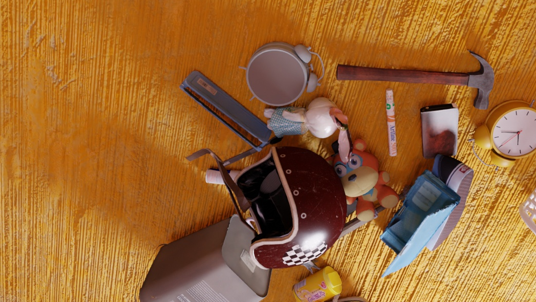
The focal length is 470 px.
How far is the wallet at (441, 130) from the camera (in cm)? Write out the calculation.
Opposite edges: (433, 105), (433, 157)
True span: about 10.5 cm
Span in pixels = 157 - 105 = 52 px
Depth = focal length * true span / span in pixels = 470 * 10.5 / 52 = 94.9 cm
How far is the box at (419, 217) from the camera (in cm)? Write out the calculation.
Opposite edges: (450, 188), (381, 277)
True span: about 22.9 cm
Span in pixels = sqrt((450 - 381)^2 + (277 - 188)^2) = 113 px
Depth = focal length * true span / span in pixels = 470 * 22.9 / 113 = 95.2 cm
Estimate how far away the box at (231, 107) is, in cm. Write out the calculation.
Opposite edges: (185, 77), (268, 142)
True span: about 21.3 cm
Span in pixels = sqrt((268 - 185)^2 + (142 - 77)^2) = 105 px
Depth = focal length * true span / span in pixels = 470 * 21.3 / 105 = 95.3 cm
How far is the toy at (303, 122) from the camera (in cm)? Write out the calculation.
Opposite edges: (264, 110), (351, 143)
True span: about 18.8 cm
Span in pixels = sqrt((351 - 264)^2 + (143 - 110)^2) = 93 px
Depth = focal length * true span / span in pixels = 470 * 18.8 / 93 = 95.0 cm
